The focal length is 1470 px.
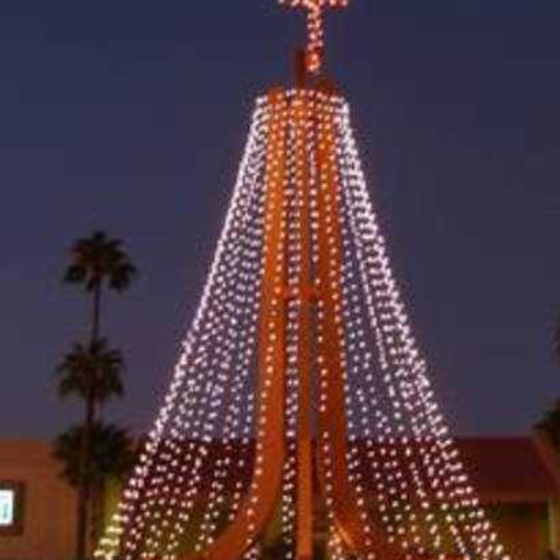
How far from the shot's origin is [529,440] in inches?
2685

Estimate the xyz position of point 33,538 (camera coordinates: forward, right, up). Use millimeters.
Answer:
(70160, -11607, -12185)

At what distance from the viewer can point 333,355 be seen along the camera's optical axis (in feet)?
108

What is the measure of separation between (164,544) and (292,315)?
65.4ft

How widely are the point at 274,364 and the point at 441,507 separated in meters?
9.38

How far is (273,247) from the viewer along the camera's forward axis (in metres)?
33.2

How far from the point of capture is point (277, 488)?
3241 cm

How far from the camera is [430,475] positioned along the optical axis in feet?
117

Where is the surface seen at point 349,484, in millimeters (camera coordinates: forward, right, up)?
(33177, 1576, -4586)

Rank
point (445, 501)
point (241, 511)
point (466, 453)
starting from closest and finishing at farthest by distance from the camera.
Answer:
point (241, 511), point (445, 501), point (466, 453)

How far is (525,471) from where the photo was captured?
215 feet

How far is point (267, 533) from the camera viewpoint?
110ft

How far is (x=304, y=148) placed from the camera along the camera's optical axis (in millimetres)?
33117

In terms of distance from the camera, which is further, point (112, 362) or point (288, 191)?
point (112, 362)

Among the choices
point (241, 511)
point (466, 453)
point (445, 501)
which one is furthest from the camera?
point (466, 453)

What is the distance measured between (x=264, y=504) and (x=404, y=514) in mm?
15046

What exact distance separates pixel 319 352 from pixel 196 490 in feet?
32.8

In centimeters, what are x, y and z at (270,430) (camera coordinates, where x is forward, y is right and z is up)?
(3290, -21, -336)

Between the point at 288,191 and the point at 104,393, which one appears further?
the point at 104,393

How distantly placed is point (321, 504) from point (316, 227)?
655 centimetres

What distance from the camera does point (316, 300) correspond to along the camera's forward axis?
109ft

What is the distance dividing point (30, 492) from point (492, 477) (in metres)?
22.0

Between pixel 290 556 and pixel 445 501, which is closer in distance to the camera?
pixel 290 556
